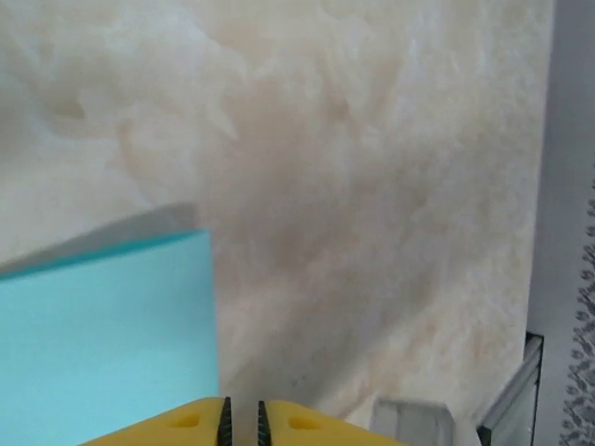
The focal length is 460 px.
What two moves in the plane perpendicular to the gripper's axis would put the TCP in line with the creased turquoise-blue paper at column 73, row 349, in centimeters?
Left 6.2 centimetres / down 3.1 centimetres.

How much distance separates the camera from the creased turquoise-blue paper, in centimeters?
Approximately 16.4 centimetres.

